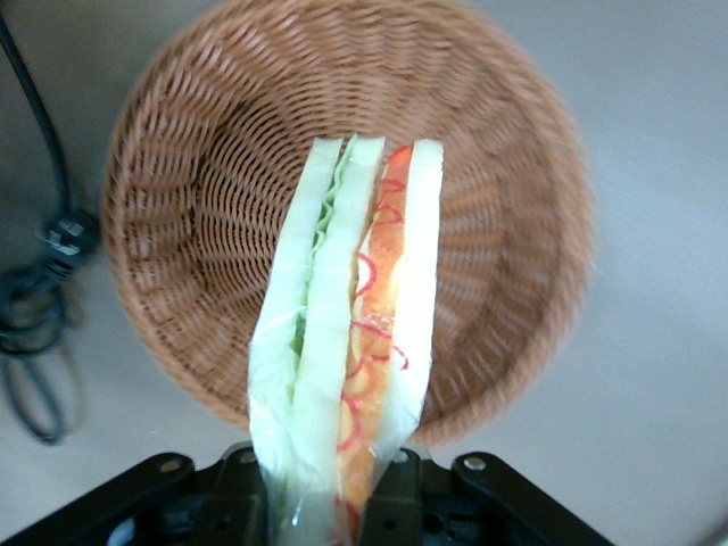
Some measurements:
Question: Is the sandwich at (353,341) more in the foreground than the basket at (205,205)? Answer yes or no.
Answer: yes

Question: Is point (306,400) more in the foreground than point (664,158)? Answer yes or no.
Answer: yes

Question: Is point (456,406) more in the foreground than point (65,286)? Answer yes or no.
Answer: yes

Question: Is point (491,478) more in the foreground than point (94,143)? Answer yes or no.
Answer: yes

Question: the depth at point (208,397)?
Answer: about 12.0 inches

